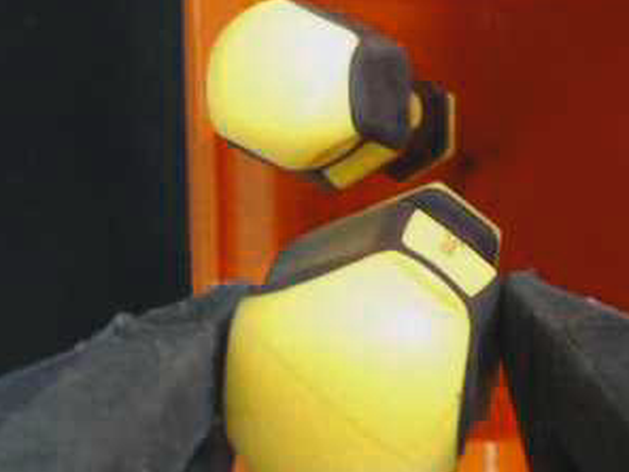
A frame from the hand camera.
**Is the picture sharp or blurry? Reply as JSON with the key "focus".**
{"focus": "blurry"}

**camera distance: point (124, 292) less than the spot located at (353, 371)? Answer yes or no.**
No

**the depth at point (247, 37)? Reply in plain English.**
Its depth is about 20.2 cm.

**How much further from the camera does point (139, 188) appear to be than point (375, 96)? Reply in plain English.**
Estimated 24.2 cm.

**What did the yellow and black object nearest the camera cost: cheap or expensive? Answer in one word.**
Unknown

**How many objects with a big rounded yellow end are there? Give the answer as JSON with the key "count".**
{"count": 2}

